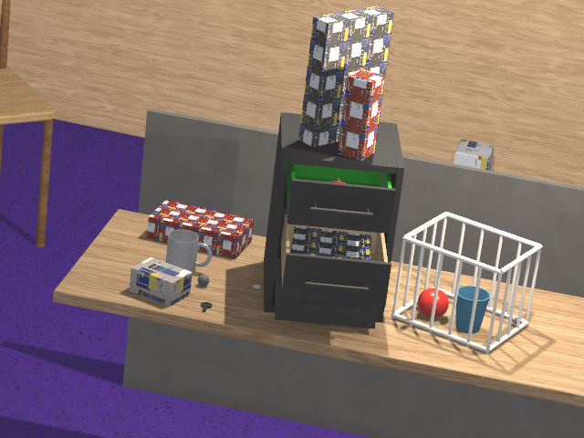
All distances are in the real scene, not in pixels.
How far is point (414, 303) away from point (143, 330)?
110.6 centimetres

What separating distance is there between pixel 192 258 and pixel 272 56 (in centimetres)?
238.8

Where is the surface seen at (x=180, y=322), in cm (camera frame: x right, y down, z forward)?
(-25.7, 23.8, 474.0)

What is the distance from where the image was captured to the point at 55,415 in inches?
218.17

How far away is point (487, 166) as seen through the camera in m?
6.948

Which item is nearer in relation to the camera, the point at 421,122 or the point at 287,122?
the point at 287,122

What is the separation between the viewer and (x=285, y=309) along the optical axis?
4.720 meters

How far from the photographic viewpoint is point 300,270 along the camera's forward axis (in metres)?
4.521

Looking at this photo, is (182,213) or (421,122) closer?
(182,213)

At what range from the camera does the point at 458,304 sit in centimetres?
479.7

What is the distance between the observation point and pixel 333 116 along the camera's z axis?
4723mm

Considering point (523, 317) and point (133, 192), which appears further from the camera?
point (133, 192)

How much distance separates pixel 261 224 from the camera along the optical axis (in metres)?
5.459

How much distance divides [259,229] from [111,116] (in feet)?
6.936

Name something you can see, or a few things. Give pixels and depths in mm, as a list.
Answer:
- box [161, 281]: 4763 mm
- cup [467, 307]: 4780 mm

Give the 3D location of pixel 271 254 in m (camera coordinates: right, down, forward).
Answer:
(-0.047, 0.081, 4.741)

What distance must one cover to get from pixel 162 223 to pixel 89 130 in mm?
2444

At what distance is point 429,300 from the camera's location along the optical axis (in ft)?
15.846
